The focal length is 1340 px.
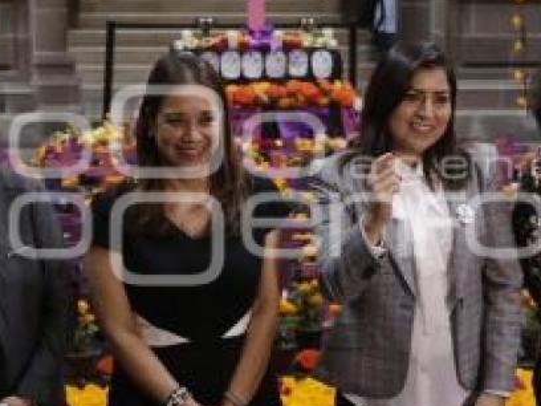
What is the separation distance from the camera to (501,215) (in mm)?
3658

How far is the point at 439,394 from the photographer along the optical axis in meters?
3.62

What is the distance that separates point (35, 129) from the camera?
37.7 ft

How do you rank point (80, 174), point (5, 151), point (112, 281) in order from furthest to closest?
1. point (5, 151)
2. point (80, 174)
3. point (112, 281)

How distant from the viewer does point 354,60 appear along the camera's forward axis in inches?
449

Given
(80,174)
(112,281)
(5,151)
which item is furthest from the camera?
(5,151)

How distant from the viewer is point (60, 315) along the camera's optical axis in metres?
3.73

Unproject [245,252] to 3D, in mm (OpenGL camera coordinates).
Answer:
(-63, -128, -3496)

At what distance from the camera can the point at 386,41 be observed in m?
13.5

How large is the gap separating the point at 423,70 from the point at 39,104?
8905 mm

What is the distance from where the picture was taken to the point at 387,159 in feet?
11.3

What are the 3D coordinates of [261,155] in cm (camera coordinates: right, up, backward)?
(-5, 28, -815)

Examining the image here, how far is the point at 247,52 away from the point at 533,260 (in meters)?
6.45

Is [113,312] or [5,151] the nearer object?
[113,312]

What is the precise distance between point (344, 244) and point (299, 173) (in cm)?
398

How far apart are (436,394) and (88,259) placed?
99 cm

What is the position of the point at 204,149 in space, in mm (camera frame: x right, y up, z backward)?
(-169, 139, -3507)

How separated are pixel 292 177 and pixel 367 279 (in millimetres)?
3944

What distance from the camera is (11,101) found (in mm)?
11714

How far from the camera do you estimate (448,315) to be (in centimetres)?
363

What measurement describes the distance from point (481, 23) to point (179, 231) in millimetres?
9088

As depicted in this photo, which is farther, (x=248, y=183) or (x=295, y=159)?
(x=295, y=159)

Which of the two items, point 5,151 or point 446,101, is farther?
point 5,151
